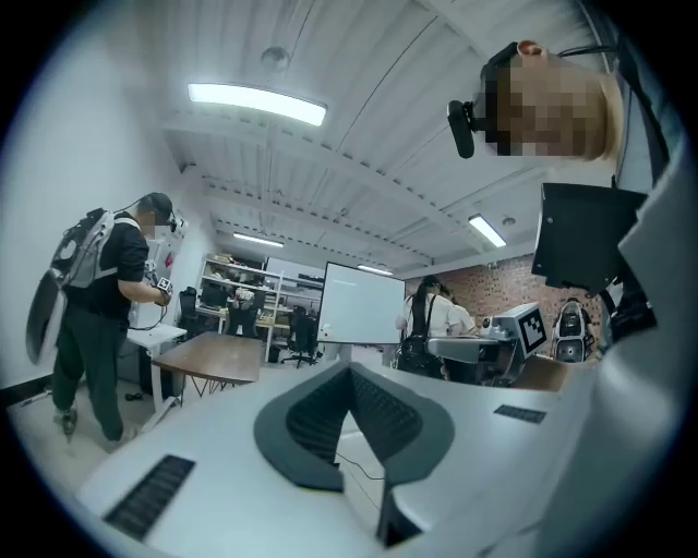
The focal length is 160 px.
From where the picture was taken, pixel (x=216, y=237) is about 4.51 m away.
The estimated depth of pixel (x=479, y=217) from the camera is 2.14 m.
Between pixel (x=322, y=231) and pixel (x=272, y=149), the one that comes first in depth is pixel (x=272, y=149).
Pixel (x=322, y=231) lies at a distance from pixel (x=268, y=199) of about 1.75 m.
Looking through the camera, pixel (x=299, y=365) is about 3.30 m away.
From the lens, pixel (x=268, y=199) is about 3.25 m away.
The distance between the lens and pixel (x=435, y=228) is 3.62 m.
